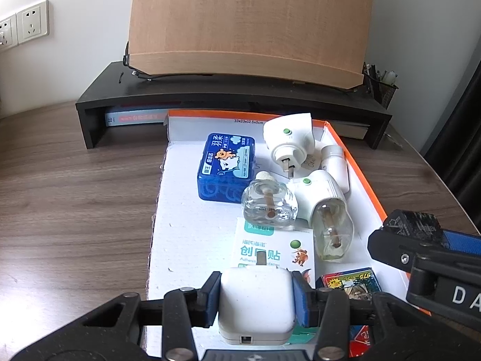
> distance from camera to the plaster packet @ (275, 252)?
About 0.206 m.
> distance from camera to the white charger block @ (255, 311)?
About 0.120 m.
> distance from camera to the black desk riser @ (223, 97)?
About 0.308 m.
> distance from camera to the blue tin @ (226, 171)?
About 0.260 m.
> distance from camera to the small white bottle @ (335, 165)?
About 0.291 m.
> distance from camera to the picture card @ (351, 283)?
About 0.212 m.
